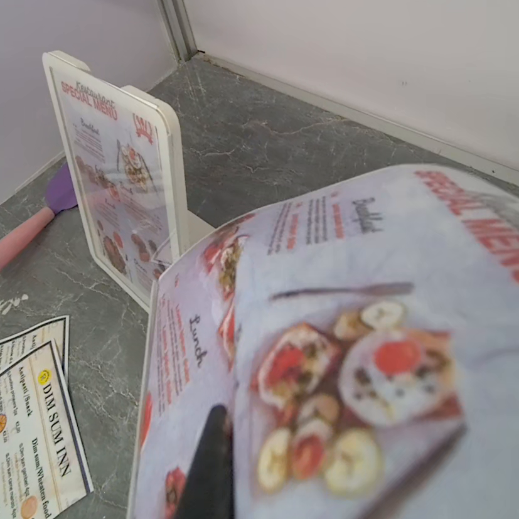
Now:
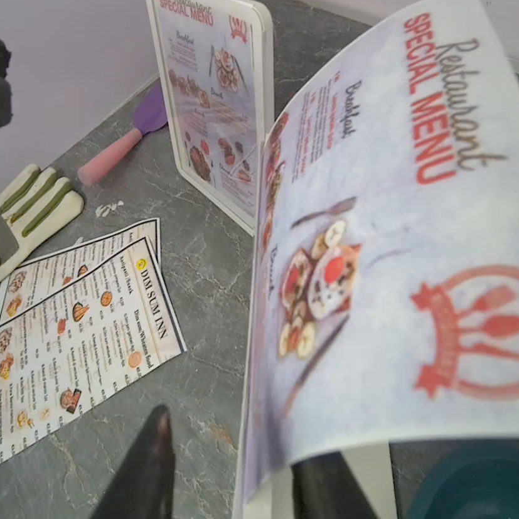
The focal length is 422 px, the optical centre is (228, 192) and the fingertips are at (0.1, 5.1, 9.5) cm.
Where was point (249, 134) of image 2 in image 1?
[162, 235]
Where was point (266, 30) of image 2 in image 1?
[172, 133]
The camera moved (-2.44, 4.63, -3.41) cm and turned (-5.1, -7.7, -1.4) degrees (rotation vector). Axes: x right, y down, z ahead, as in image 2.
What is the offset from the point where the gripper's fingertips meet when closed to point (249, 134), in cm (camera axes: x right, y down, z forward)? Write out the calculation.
Match in image 1: (162, 235)
Lens distortion: small, but non-square pixels can throw off triangulation
Depth by eye ≈ 31.5 cm
Right of the camera ≈ 1.6 cm
Down from the camera ≈ -4.0 cm
Offset = (right, down, depth) - fingertips = (1.6, -4.0, 31.5) - (0.1, 5.1, 9.5) = (1.5, -9.1, 22.0) cm
If I closed now, would that point be between the fingertips? no
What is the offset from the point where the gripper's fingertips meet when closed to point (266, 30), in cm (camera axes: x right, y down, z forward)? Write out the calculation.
Match in image 1: (172, 133)
Lens distortion: small, but non-square pixels can throw off triangulation
Depth by eye ≈ 26.4 cm
Right of the camera ≈ 2.4 cm
Down from the camera ≈ -9.5 cm
Offset = (right, down, depth) - fingertips = (2.4, -9.5, 26.4) - (0.1, 5.1, 9.5) = (2.3, -14.6, 16.9) cm
If I closed now, would that point be between the fingertips? no
